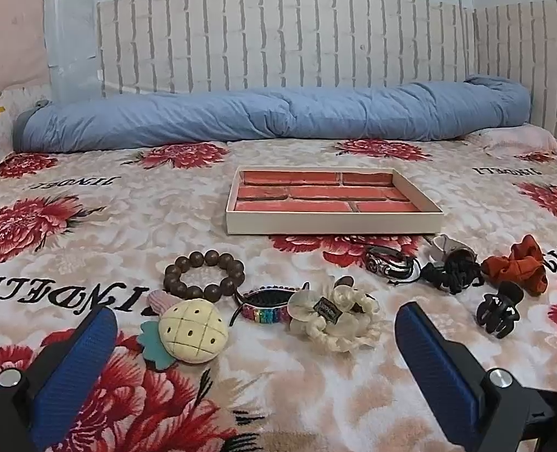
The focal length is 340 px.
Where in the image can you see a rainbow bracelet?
[265, 305]

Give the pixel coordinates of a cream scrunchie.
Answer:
[337, 321]

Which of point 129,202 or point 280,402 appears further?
point 129,202

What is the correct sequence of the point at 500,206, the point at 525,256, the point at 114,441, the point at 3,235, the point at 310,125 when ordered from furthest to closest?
the point at 310,125 > the point at 500,206 > the point at 3,235 > the point at 525,256 > the point at 114,441

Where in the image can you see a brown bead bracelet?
[203, 275]

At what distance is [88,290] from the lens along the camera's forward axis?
35.1 cm

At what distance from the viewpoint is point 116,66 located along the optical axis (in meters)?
1.27

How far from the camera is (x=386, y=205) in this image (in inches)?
23.41

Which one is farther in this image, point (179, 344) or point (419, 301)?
point (419, 301)

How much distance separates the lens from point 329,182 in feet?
2.29

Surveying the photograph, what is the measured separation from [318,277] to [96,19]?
4.957 ft

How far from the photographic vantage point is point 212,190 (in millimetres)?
650

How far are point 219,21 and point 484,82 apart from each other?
1.19 metres

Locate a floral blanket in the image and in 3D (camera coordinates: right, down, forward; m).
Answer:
(35,226), at (-0.424, 0.004, 0.485)

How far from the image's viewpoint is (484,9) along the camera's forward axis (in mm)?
1203

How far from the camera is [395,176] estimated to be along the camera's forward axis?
26.90 inches

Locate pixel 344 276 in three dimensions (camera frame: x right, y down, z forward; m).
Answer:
(0.076, 0.058, 0.381)

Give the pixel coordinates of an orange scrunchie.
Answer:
(521, 267)

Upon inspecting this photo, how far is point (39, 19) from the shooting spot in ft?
3.25

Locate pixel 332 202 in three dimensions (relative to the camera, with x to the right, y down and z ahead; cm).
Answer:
(9.6, -4.0, 59.5)

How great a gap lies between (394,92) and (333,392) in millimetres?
1181

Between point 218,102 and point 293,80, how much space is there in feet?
1.66

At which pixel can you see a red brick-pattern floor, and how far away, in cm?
(336, 193), 64.0 cm
